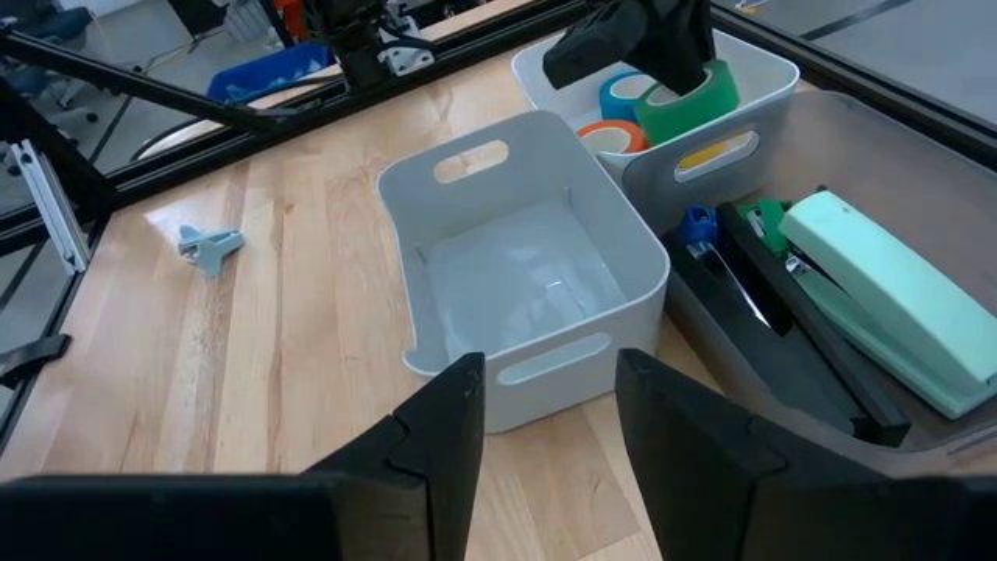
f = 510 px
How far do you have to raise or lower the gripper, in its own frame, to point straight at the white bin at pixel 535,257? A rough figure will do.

For the arm to point straight at the white bin at pixel 535,257, its up/down shift in the tool frame is 6 cm down.

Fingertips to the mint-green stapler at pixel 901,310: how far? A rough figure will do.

The fingertips are 21 cm from the mint-green stapler at pixel 901,310.

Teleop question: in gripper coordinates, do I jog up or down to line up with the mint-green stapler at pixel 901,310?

In the end effector's frame, pointing straight at the mint-green stapler at pixel 901,310 requires the gripper to move down.

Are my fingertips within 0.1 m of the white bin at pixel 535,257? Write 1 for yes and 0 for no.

0

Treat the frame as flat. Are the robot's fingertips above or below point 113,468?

The robot's fingertips appear above point 113,468 in the frame.

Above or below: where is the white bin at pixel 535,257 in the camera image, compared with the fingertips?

In the camera image, the white bin at pixel 535,257 is above the fingertips.

